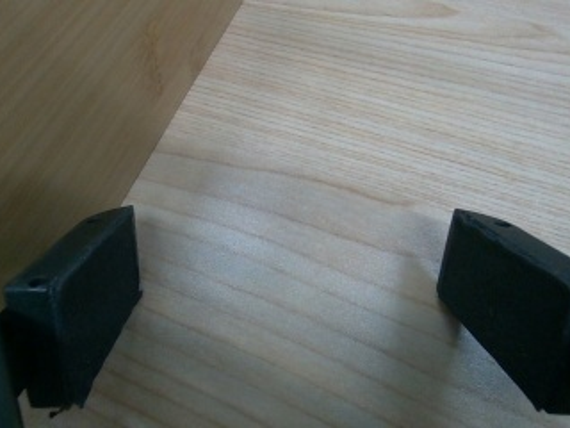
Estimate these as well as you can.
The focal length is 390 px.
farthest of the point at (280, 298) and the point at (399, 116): the point at (399, 116)
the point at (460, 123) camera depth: 133 mm
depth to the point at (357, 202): 116 mm
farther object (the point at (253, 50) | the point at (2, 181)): the point at (253, 50)
